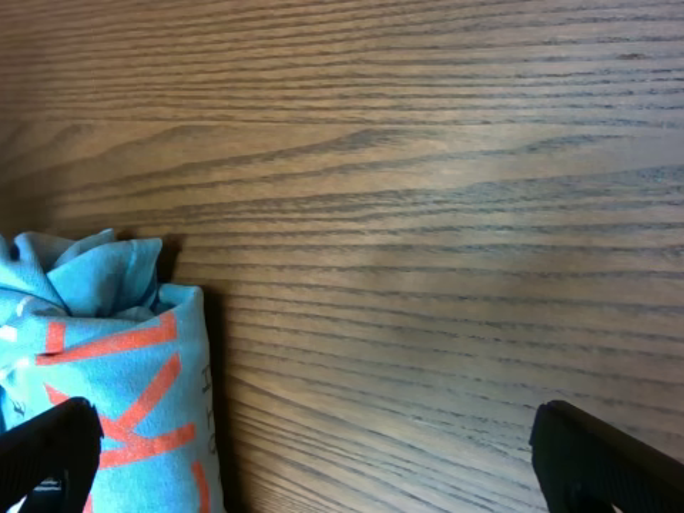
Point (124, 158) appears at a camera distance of 24.5 cm.
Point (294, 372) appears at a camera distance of 21.8 cm.
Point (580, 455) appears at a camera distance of 8.1 cm.
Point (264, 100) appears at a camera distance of 20.7 cm.
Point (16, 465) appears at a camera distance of 6.7 cm.
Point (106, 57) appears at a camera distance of 24.2 cm.
